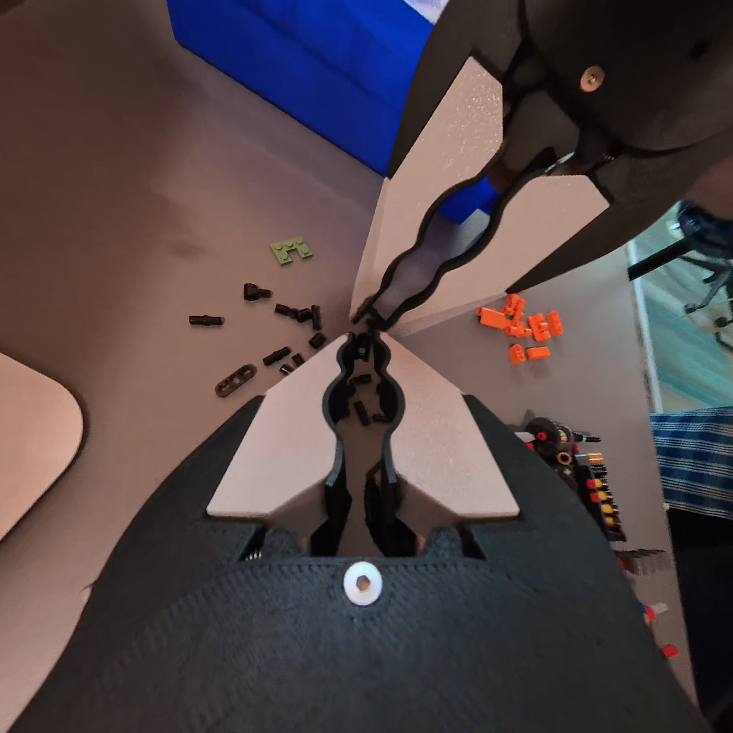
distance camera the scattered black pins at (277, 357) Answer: 18.2 cm
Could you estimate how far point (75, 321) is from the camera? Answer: 15.4 cm
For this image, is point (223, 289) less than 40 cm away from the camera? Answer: yes
